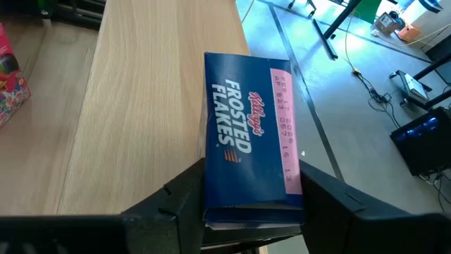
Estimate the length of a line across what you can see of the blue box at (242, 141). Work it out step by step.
True size ≈ 3.5 cm
Endpoints: (206, 141), (296, 141)
Size in the image = 296 - 206 = 90 px
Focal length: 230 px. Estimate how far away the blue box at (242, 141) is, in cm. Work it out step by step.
Depth = focal length * true size / size in the image = 230 * 3.5 / 90 = 8.9 cm
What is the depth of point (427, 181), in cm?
218.6
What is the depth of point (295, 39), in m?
2.695
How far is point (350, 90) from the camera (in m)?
2.543
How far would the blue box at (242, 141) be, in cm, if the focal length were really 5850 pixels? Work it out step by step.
Depth = focal length * true size / size in the image = 5850 * 3.5 / 90 = 227.5 cm
